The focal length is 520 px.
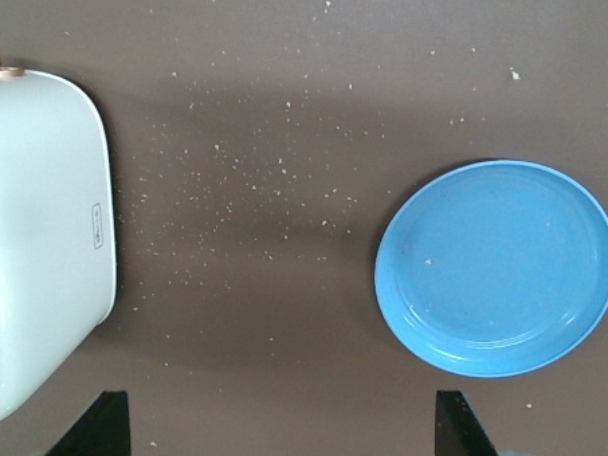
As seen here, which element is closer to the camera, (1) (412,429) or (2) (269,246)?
(2) (269,246)

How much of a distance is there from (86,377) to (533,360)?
42.6 centimetres

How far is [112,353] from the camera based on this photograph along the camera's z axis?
0.515 meters

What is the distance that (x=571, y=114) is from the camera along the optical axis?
0.400 metres

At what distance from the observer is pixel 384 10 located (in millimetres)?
384

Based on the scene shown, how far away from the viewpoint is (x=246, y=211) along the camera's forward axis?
17.77 inches

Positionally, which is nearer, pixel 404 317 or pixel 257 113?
pixel 257 113

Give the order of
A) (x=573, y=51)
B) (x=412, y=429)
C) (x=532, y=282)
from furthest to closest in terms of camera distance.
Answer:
1. (x=412, y=429)
2. (x=532, y=282)
3. (x=573, y=51)

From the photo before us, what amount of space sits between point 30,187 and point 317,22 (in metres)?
0.234

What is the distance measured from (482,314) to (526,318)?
0.126ft

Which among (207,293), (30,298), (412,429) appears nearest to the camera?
(30,298)

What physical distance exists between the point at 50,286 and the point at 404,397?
0.332m

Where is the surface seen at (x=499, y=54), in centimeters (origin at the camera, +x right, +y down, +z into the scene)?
(15.0, -13.3, 38.8)

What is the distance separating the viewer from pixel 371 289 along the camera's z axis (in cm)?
46.8

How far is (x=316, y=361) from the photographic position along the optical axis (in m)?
0.500

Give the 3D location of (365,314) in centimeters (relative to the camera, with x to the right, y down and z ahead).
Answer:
(5.7, 7.9, 47.8)

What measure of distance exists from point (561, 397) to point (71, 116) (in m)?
0.494

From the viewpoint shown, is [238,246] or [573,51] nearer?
[573,51]

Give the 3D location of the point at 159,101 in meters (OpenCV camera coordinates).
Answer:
(-0.118, -0.104, 0.423)

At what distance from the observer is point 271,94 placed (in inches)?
16.29

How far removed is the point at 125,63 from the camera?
0.414 meters

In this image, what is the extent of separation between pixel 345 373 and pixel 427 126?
0.803ft

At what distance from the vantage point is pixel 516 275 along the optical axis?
445mm
